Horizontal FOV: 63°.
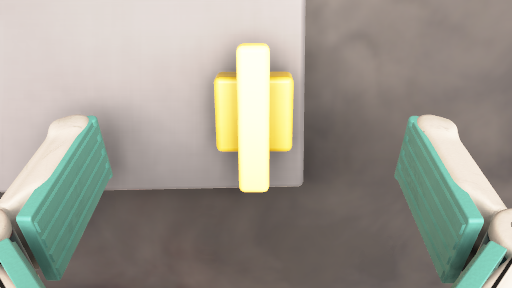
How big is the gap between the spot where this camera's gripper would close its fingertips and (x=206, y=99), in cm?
2.6

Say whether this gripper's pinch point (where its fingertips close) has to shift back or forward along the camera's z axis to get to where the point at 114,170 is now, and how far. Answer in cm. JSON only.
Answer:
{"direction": "forward", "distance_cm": 2.2}

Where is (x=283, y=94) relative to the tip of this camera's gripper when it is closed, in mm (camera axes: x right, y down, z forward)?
(10, -16, -2)

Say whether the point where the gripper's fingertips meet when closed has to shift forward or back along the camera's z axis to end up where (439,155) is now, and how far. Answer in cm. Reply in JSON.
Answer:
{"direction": "back", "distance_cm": 2.5}

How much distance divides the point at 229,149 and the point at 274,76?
2.9cm

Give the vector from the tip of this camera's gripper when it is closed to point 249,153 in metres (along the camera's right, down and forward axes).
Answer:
(-0.001, 0.003, -0.005)

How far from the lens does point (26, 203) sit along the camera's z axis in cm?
9.8

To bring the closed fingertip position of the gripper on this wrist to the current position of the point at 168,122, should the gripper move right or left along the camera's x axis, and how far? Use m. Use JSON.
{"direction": "left", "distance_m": 0.031}

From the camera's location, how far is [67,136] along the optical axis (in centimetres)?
11.9

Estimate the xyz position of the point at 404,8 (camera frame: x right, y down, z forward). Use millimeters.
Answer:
(59, -53, 164)

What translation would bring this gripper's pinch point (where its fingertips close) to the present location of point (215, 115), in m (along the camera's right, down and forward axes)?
(-0.012, -0.010, 0.002)

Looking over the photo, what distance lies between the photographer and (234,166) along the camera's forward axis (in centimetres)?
15.7

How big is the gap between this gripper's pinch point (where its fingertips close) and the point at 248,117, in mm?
12

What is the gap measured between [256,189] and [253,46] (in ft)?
0.151

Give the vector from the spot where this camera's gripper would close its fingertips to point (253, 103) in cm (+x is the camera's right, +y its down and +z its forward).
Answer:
(0.0, -1.3, -1.0)

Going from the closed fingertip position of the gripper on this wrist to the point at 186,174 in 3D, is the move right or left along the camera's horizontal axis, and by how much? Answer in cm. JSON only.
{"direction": "left", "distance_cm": 2.5}

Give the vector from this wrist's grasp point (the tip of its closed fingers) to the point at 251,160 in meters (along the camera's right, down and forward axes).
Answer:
(0.000, 0.005, -0.004)

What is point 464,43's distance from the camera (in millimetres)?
168

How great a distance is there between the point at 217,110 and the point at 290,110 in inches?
0.95

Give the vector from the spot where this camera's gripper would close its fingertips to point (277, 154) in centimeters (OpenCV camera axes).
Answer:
(0.9, 0.4, 1.9)
